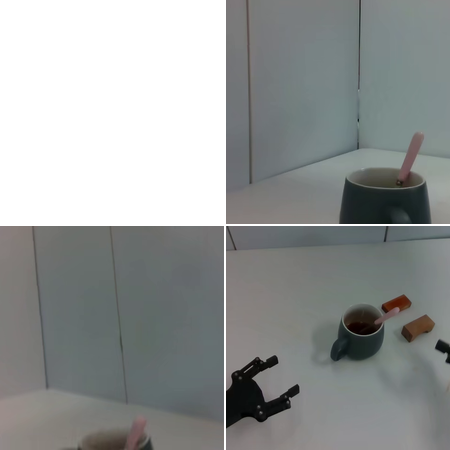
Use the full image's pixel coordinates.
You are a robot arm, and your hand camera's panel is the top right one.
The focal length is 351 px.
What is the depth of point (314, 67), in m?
0.783
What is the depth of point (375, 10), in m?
0.924
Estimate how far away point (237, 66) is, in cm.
59.8
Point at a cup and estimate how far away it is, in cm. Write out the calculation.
Location: (383, 209)
Endpoints: (341, 208), (429, 208)
Size in pixels = 429 - 341 = 88 px
Physical size ≈ 8.1 cm
Depth = focal length × physical size / size in pixels = 351 × 8.1 / 88 = 32.3 cm
